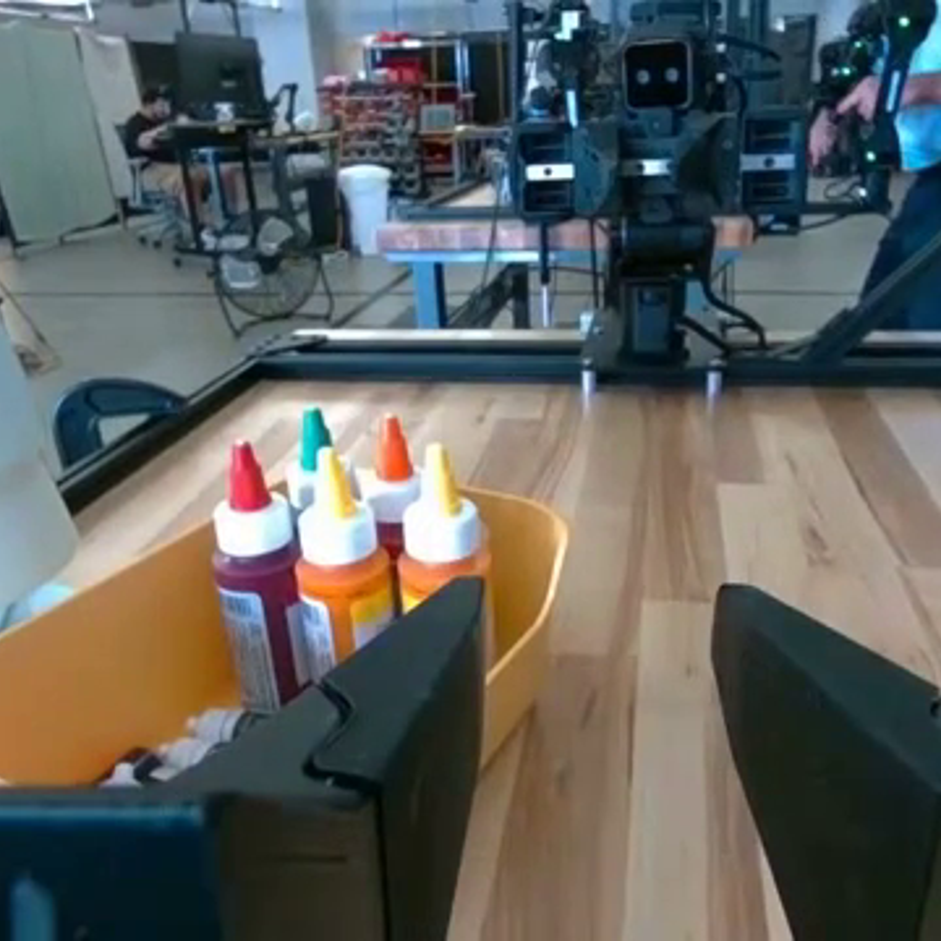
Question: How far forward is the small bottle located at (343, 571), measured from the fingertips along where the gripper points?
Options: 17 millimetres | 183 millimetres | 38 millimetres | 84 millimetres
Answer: 183 millimetres

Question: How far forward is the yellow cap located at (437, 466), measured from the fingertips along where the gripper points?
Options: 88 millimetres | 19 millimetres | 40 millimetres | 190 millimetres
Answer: 190 millimetres

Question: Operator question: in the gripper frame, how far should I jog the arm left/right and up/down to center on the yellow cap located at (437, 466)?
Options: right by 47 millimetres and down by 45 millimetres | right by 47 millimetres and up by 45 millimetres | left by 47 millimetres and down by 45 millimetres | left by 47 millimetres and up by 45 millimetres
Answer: left by 47 millimetres and down by 45 millimetres

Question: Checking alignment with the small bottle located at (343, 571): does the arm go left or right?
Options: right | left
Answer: left

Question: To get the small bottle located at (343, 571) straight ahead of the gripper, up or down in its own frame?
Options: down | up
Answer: down

